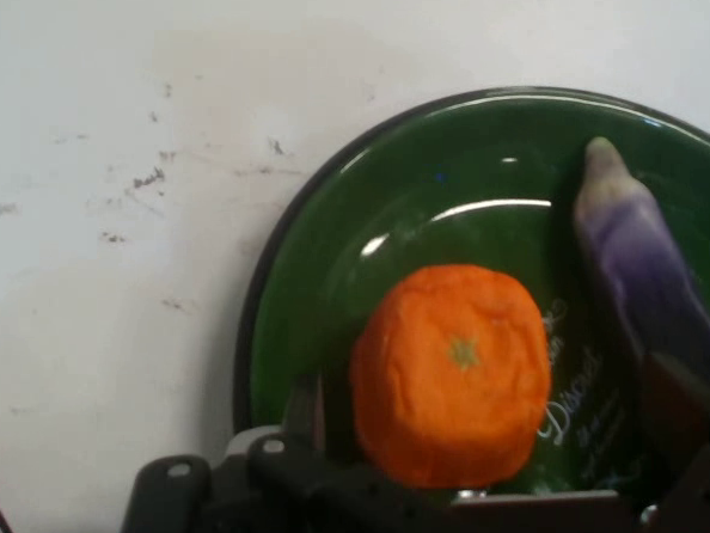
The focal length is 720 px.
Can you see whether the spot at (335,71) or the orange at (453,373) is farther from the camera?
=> Seen from the camera, of the spot at (335,71) and the orange at (453,373) the further one is the spot at (335,71).
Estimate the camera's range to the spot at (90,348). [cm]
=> From the viewpoint of this photo, the spot at (90,348) is 23.3 centimeters away.
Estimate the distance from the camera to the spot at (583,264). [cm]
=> The spot at (583,264) has a depth from the camera of 26.2 centimeters.
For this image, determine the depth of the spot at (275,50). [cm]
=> The spot at (275,50) lies at roughly 29.6 centimeters from the camera.
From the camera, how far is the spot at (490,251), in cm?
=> In this image, the depth of the spot at (490,251) is roughly 26.9 centimeters.
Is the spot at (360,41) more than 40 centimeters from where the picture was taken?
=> no
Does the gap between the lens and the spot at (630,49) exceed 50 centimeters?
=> no
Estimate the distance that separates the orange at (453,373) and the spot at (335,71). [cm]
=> Measured in 3D, the distance from the orange at (453,373) to the spot at (335,71) is 15.2 centimeters.
